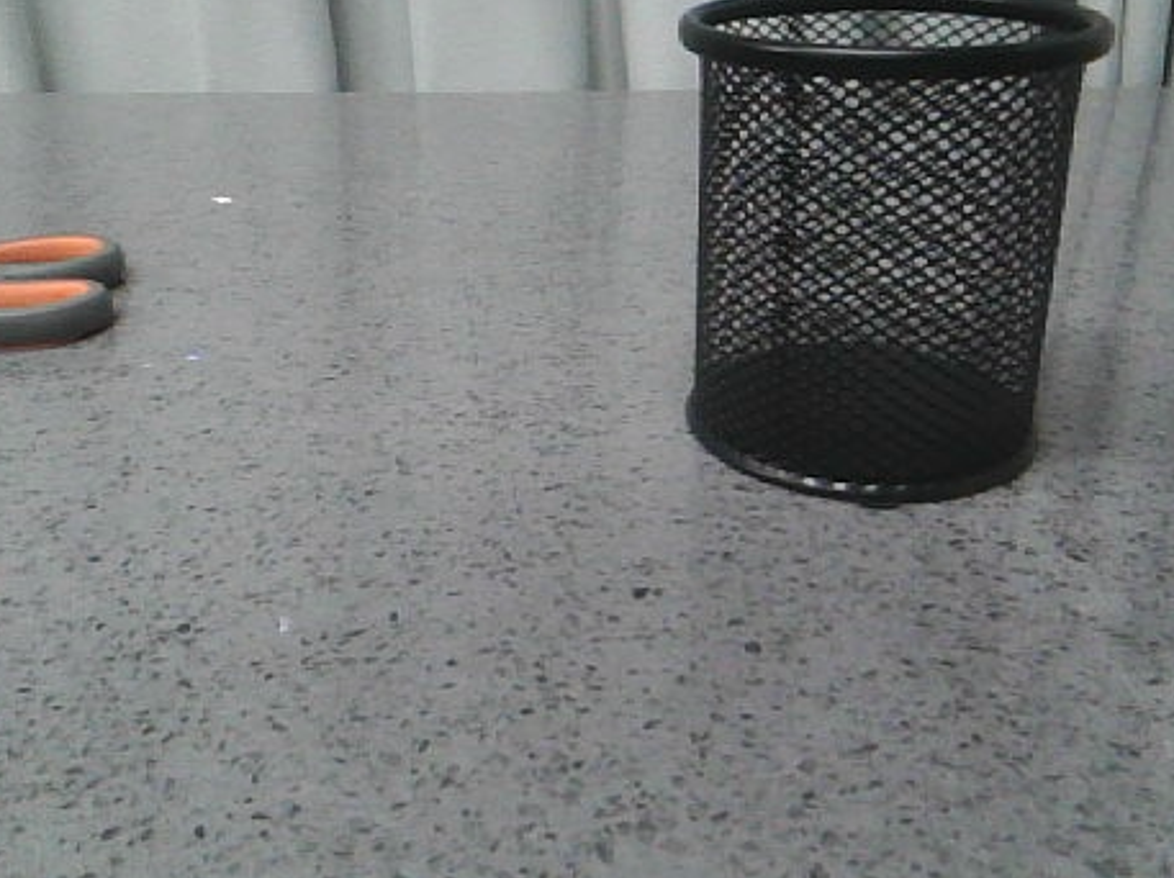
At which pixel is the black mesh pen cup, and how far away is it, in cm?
(882, 227), 24.9 cm
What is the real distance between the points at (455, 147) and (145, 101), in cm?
18.0
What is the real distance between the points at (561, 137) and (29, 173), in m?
0.29
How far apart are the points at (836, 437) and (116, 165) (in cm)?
57.8
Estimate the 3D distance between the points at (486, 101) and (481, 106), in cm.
0.4
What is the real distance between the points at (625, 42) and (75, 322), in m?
0.43
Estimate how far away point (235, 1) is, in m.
0.65
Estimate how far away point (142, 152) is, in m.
0.72
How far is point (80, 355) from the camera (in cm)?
35.3
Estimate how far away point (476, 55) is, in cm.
66.6
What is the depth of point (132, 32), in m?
0.70
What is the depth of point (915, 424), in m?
0.26
